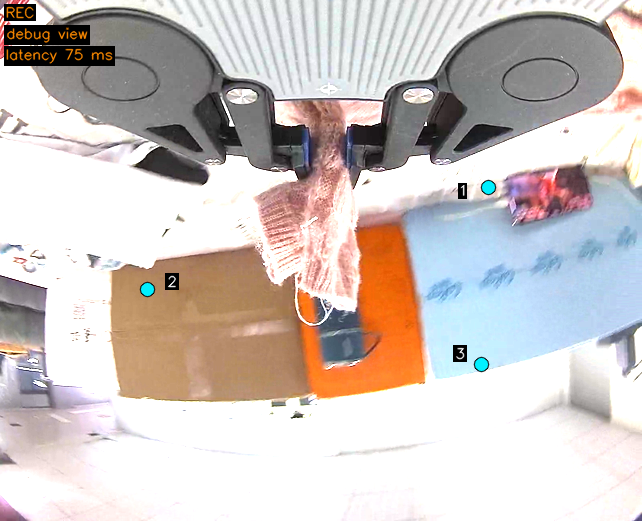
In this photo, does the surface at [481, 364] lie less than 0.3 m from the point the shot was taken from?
no

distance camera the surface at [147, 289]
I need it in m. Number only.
0.525

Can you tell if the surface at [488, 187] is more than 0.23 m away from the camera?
yes

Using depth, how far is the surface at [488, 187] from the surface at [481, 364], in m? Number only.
0.272

